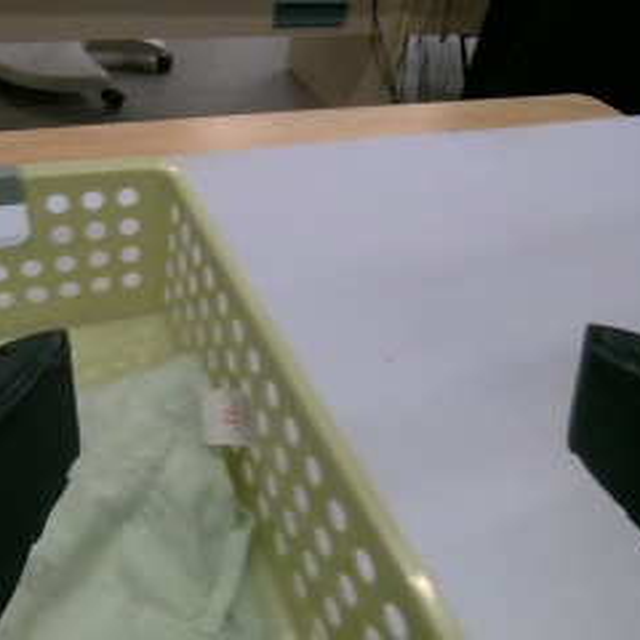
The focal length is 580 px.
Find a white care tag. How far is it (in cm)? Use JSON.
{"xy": [228, 425], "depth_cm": 21.4}
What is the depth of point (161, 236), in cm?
27.3
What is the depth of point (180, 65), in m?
2.038
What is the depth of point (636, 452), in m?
0.076
